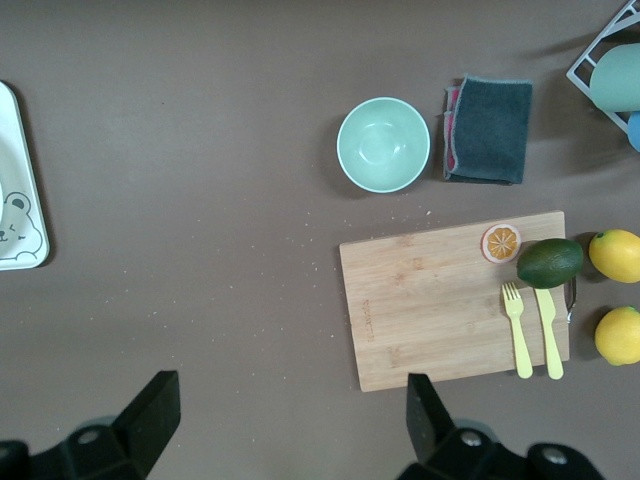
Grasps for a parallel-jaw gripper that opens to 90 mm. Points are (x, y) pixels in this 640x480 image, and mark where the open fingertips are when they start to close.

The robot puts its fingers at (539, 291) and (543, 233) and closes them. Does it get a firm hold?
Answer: Yes

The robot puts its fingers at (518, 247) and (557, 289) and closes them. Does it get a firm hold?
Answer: Yes

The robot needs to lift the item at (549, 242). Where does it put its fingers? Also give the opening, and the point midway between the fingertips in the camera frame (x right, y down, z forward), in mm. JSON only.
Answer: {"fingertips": [[527, 288], [570, 238]], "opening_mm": 90, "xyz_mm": [318, 31, 541]}

